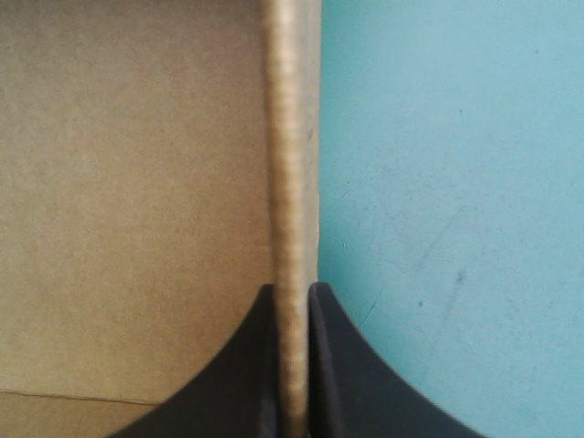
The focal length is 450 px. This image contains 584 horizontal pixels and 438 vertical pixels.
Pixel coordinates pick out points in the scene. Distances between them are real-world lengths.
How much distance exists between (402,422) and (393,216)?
329 mm

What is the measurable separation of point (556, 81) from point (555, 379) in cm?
24.4

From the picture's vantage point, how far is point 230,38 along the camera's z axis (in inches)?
6.19

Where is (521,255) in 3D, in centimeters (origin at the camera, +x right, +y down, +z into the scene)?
(18.3, 4.6, 36.0)

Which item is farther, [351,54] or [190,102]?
[351,54]

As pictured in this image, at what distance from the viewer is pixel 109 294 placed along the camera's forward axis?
18.3 centimetres

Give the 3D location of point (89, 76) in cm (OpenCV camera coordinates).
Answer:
(-7.4, -4.5, 16.8)

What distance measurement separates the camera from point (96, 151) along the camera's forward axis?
172mm

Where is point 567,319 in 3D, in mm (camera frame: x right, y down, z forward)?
(209, 92, 344)

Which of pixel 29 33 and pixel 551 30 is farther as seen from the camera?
pixel 551 30

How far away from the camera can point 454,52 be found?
0.414 m

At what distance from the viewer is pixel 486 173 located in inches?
15.01

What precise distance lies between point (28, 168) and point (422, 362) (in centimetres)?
30.1

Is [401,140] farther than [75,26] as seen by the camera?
Yes

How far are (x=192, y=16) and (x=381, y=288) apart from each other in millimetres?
274

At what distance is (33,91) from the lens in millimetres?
171

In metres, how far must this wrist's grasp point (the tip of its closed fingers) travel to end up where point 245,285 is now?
0.055

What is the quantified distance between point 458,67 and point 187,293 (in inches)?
13.33

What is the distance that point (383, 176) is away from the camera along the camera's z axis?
393 mm

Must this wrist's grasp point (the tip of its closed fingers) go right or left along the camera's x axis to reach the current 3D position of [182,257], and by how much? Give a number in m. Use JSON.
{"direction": "left", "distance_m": 0.043}

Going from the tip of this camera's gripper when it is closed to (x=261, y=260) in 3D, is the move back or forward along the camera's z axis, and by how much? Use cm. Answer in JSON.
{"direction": "forward", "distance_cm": 4.9}

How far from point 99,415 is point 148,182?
0.334 feet

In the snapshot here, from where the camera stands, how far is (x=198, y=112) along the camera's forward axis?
0.165 meters

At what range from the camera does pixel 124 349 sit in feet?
0.614

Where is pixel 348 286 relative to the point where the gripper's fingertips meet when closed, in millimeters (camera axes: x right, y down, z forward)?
(46, 41, 251)
